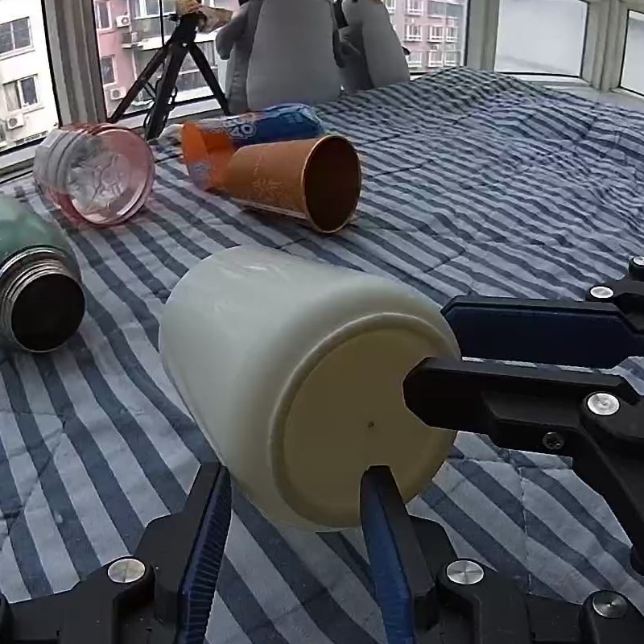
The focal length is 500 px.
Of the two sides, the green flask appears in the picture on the left.
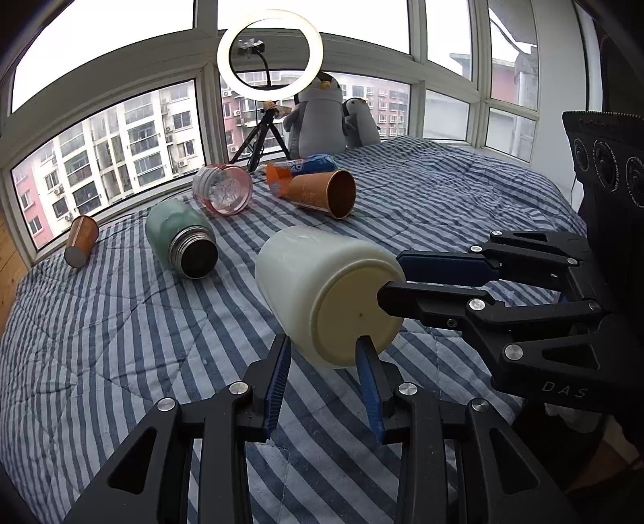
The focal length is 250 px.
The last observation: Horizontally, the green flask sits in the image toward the left.
